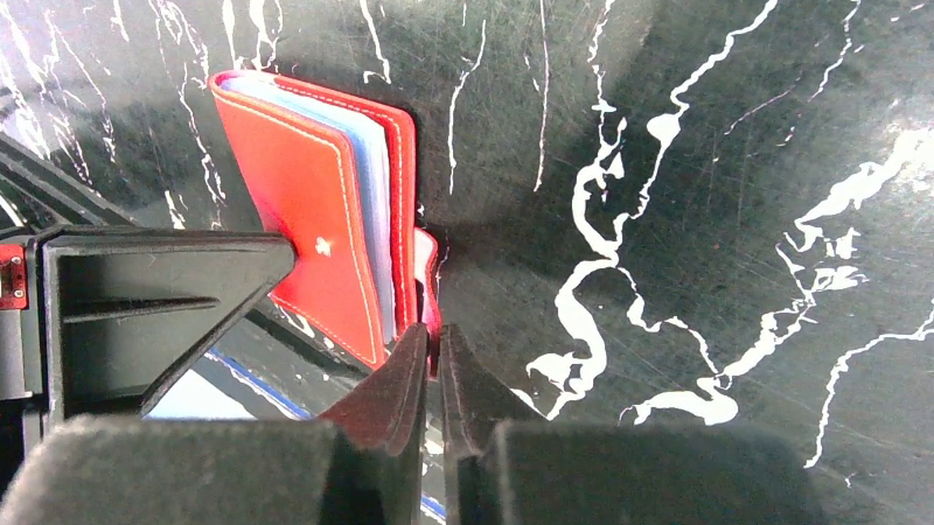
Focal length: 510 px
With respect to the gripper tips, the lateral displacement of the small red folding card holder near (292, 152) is 4 cm to the left.
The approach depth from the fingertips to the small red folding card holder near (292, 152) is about 5 cm.
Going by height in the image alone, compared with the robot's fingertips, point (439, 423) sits lower.
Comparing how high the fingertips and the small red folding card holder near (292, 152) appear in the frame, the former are lower.
